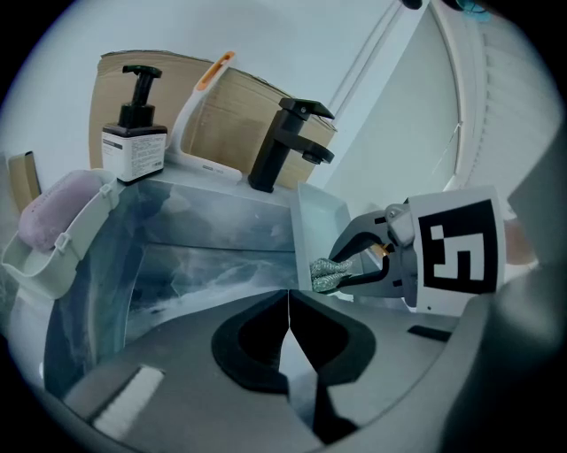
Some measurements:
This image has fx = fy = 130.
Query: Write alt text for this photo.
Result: A wrist camera view of a sink area with a pump bottle, a long-handled brush, a purple sponge in a holder, and a second gripper holding a small grey item.
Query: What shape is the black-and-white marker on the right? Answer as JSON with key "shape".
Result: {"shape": "square"}
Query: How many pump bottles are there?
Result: Just one
Query: Work out how far the scrubber at <330, 275> is from the spot at <401, 234>. Use cm. Round it.
Result: 11 cm
